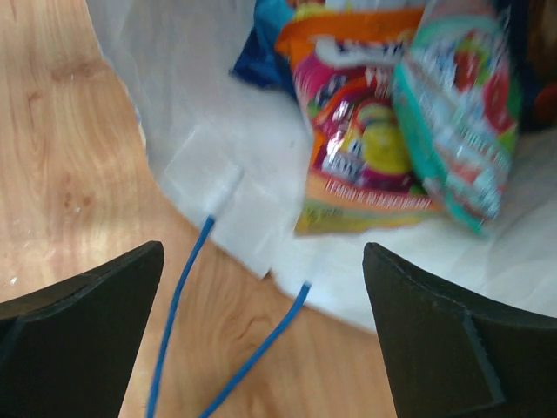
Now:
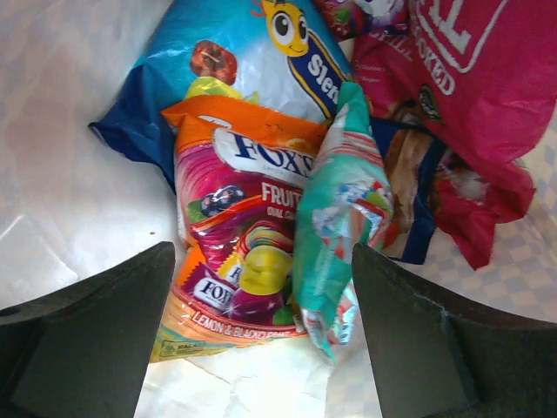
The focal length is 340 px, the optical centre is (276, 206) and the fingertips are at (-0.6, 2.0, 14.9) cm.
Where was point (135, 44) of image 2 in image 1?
[249, 12]
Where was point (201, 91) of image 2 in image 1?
[296, 19]
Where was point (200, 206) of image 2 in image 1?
[315, 103]
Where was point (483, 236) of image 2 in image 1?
out of view
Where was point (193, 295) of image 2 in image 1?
[322, 170]
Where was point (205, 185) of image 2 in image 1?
[315, 85]
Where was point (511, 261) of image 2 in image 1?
out of view
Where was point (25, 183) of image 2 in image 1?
[195, 106]
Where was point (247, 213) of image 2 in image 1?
[353, 96]
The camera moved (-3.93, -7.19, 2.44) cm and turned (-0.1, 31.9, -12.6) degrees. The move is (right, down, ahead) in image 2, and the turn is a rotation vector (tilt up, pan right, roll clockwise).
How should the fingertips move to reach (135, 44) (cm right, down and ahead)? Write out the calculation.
Match in image 1: (249, 12)
Lens distortion: small
Corrected for the turn = (249, 12) rotated by (0.1, -31.9, 12.6) degrees = (86, -51)
Shift in y = -51 − 44 = -95 px
Pixels from centre = -51 − 206 = -257 px
Depth = (focal length × move down − pixels from centre × move ahead) / shift = (340 × (-7.19) − (-257) × 2.44) / (-95) = (-2444.6 − (-627.08)) / (-95) = -1817.52 / (-95) = 19.1 cm
Right of the camera = (x − centre x) × depth / focal length = (135 − 276) × 19.1 / 340 = -7.9 cm
Down from the camera = (y − centre y) × depth / focal length = (44 − 206) × 19.1 / 340 = -9.1 cm
From the fingertips = (right, down, depth) − fingertips = (-7.9, -9.1, 19.1) − (-0.6, 2.0, 14.9) = (-7.3, -11.1, 4.2) cm
Between the fingers? no
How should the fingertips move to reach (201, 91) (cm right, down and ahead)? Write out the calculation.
Match in image 1: (296, 19)
Lens distortion: small
Corrected for the turn = (296, 19) rotated by (0.1, -31.9, 12.6) degrees = (141, -12)
Shift in y = -12 − 91 = -103 px
Pixels from centre = -12 − 206 = -218 px
Depth = (focal length × move down − pixels from centre × move ahead) / shift = (340 × (-7.19) − (-218) × 2.44) / (-103) = (-2444.6 − (-531.92)) / (-103) = -1912.68 / (-103) = 18.6 cm
Right of the camera = (x − centre x) × depth / focal length = (201 − 276) × 18.6 / 340 = -4.1 cm
Down from the camera = (y − centre y) × depth / focal length = (91 − 206) × 18.6 / 340 = -6.3 cm
From the fingertips = (right, down, depth) − fingertips = (-4.1, -6.3, 18.6) − (-0.6, 2.0, 14.9) = (-3.5, -8.3, 3.7) cm
Between the fingers? no
